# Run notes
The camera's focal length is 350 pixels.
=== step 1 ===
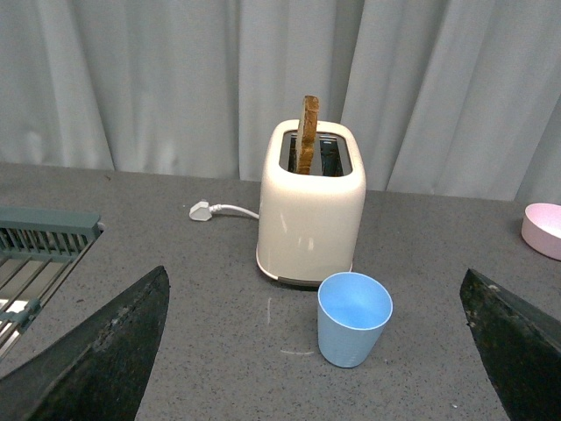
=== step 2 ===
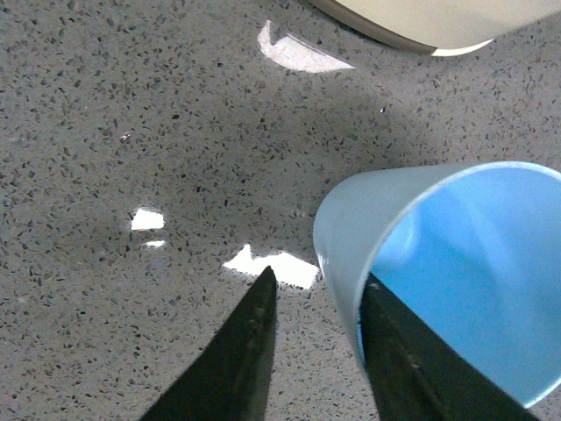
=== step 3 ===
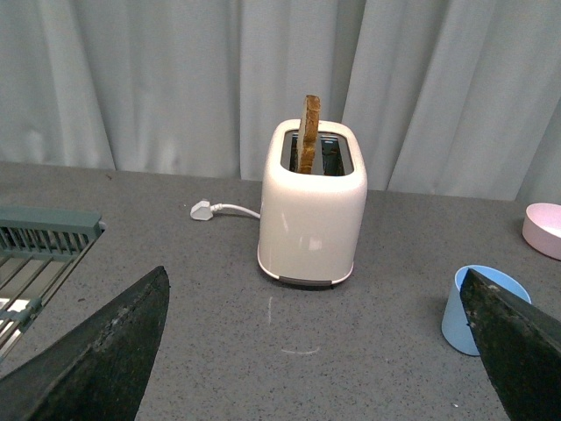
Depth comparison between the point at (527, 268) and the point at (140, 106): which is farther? The point at (140, 106).
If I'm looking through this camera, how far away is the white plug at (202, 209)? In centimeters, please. Roughly 60.1 centimetres.
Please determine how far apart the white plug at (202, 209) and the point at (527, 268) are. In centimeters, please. Roughly 53.6 centimetres.
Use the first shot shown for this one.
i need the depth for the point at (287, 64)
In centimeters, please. Roughly 61.3 centimetres.
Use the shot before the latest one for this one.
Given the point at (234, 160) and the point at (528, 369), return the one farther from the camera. The point at (234, 160).
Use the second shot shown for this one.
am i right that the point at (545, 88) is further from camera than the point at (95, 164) Yep.
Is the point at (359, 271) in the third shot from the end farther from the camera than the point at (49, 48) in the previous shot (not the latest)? Yep.
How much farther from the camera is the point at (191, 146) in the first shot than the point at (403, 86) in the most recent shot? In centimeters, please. 10.2 centimetres.
